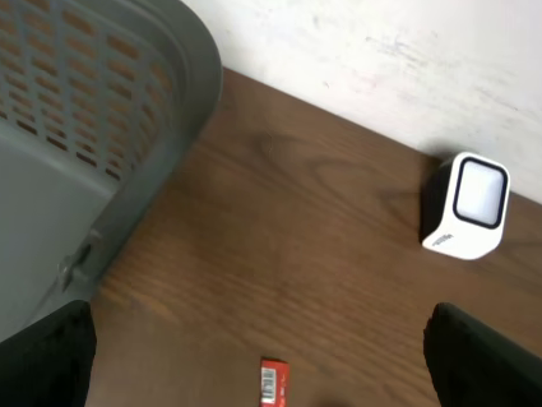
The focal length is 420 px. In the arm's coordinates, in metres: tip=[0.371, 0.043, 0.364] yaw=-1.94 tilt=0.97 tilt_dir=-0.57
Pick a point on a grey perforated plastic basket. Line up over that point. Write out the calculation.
Grey perforated plastic basket: at (33, 70)
Spot straight below the gripper: (148, 377)
Error right in the picture ≈ -0.144 m
Error up in the picture ≈ 0.247 m
Picture right, in the arm's axes = (cos(yaw), sin(yaw)) = (cos(-1.94), sin(-1.94)) = (-0.361, -0.933)
Picture up, in the arm's axes = (-sin(yaw), cos(yaw)) = (0.933, -0.361)
Move = error right × picture right + error up × picture up = -0.144 × (-0.361, -0.933) + 0.247 × (0.933, -0.361) = (0.282, 0.045) m
Goal = tip + move = (0.371, 0.043) + (0.282, 0.045) = (0.653, 0.088) m
Distance to move = √(0.282² + 0.045²) = 0.286 m
Lined up to begin with (within 0.02 m)? 0.286 ≥ 0.02, so no
